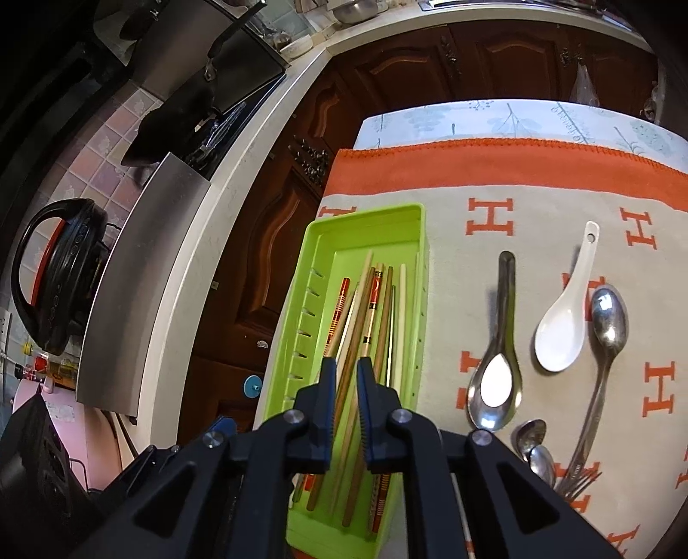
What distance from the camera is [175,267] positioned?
290mm

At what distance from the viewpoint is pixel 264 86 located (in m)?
0.527

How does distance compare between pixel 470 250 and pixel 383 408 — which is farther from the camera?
pixel 470 250

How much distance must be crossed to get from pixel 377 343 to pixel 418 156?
0.754 ft

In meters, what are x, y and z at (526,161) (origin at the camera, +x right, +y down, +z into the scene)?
(0.199, -0.148, 0.210)

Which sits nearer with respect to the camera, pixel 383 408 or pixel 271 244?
pixel 383 408

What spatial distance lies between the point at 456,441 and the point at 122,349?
1.148 ft

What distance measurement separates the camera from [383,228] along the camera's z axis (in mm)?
238

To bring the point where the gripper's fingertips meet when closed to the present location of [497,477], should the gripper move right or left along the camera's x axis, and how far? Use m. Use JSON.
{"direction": "right", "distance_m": 0.039}

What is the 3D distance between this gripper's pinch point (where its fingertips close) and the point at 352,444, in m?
0.112

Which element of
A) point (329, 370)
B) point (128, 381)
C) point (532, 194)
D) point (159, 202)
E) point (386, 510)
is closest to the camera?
point (329, 370)

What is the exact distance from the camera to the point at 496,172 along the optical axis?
0.738 feet

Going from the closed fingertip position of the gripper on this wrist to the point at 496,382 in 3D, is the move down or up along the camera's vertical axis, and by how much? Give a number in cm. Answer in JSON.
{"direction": "down", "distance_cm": 2.6}

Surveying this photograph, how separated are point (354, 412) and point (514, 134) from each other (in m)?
0.367

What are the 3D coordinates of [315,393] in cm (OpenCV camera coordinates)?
(-1.1, 3.8, 9.6)

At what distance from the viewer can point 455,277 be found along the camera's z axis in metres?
0.213

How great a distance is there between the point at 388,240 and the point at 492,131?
0.719 feet

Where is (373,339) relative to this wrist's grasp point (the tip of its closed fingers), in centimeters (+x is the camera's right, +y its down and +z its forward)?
(2.3, 0.1, 9.6)

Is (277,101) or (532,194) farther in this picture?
(277,101)

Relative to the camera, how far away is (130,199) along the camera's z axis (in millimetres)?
562

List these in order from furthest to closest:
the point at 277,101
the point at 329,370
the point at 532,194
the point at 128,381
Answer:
the point at 277,101 → the point at 128,381 → the point at 532,194 → the point at 329,370

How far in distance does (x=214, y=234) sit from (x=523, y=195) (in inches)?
13.83

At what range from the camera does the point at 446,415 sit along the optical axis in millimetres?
175

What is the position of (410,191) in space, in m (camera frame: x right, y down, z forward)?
(0.073, -0.116, 0.269)

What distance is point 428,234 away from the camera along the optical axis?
241 millimetres

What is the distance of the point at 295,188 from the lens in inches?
17.95

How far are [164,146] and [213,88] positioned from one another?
17.6 centimetres
